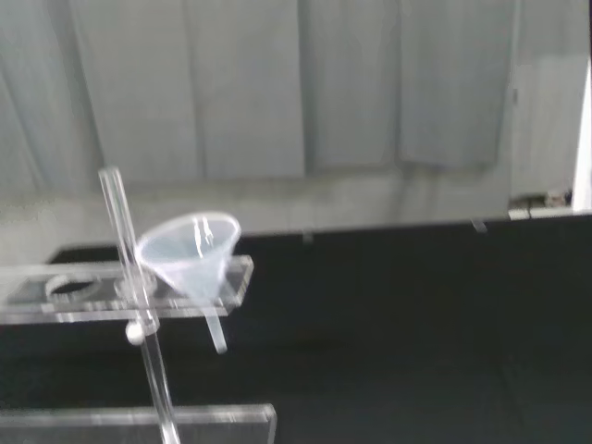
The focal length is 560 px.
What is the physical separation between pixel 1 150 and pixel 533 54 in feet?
5.022

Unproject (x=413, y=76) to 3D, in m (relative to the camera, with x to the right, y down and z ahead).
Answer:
(0.256, -0.329, 1.268)

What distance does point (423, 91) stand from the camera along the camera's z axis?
1279 millimetres

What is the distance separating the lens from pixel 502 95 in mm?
1268

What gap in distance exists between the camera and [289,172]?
134.6 centimetres

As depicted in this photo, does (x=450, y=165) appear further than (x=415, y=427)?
Yes

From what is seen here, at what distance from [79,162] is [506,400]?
3.622ft

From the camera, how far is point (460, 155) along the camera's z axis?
134.0 cm

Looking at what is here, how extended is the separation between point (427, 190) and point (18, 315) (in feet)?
3.683

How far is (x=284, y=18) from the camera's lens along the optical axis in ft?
3.966

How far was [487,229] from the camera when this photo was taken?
982 millimetres

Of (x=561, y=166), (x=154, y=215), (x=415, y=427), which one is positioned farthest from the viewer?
(x=561, y=166)

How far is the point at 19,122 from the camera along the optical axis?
1316mm

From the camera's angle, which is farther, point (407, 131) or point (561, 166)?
point (561, 166)

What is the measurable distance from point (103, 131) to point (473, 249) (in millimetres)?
858

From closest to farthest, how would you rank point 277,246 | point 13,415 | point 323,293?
1. point 13,415
2. point 323,293
3. point 277,246

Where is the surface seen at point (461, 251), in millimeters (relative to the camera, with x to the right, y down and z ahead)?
(263, 45, 918)

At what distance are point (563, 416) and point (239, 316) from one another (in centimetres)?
41.6

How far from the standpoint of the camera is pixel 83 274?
524 millimetres

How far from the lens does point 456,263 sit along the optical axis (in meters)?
0.883

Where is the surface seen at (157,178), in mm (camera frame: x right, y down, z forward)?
(-334, -105, 1345)

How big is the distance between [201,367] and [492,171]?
0.978 meters

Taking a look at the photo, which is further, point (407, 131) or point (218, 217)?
point (407, 131)
